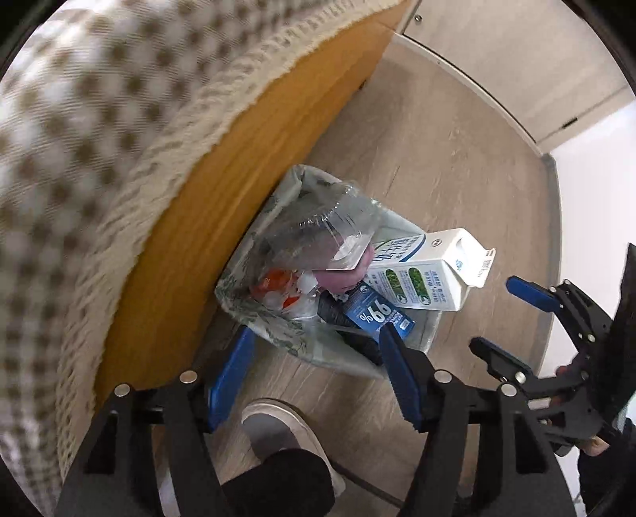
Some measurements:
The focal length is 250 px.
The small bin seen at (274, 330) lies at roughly 29.2 cm from the camera.
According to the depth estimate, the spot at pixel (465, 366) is 48.7 cm from the camera.
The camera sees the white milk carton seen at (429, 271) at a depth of 23.4 cm.
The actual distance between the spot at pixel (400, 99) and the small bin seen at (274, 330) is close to 71.5 cm.
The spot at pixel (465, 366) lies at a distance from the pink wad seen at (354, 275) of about 44.8 cm.
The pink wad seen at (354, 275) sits 28.9 cm from the camera.
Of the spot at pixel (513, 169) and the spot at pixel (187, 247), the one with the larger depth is the spot at pixel (513, 169).
